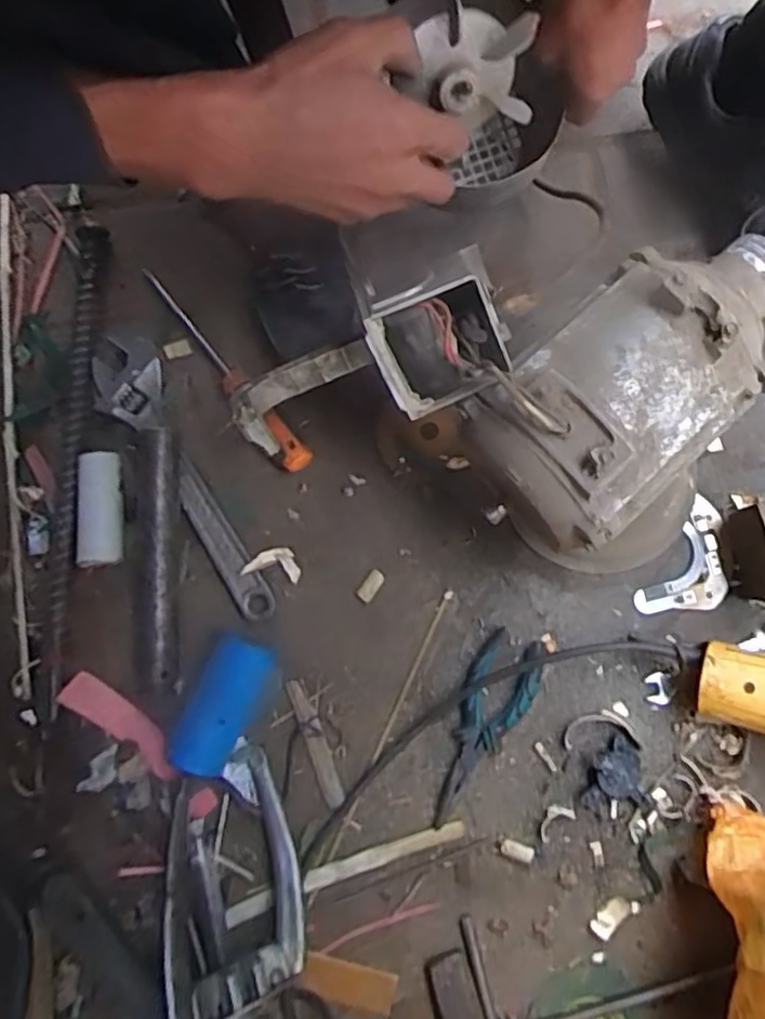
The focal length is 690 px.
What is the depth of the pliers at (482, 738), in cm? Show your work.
Edge pixels: (506, 640), (433, 821)
Real size across the line of sight ≈ 16.0 cm
Size in the image = sqrt((506 - 433)^2 + (821 - 640)^2) = 195 px
Distance from the camera = focal length * real size / size in the image = 690 * 16.0 / 195 = 56.6 cm
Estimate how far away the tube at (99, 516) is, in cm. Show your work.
Edge pixels: (100, 451), (99, 566)
Real size across the line of sight ≈ 9.9 cm
Size in the image = sqrt((100 - 99)^2 + (566 - 451)^2) = 115 px
Distance from the camera = focal length * real size / size in the image = 690 * 9.9 / 115 = 59.4 cm
